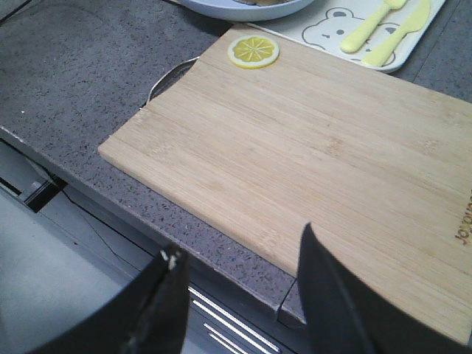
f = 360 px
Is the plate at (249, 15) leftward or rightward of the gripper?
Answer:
right
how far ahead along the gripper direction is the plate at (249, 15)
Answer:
14.5 inches
